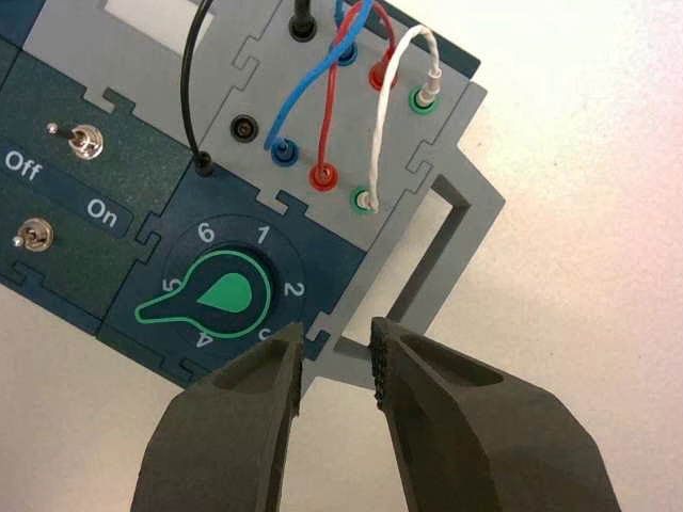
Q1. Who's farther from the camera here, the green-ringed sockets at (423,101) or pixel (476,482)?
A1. The green-ringed sockets at (423,101).

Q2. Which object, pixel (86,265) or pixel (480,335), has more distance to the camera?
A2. Pixel (480,335).

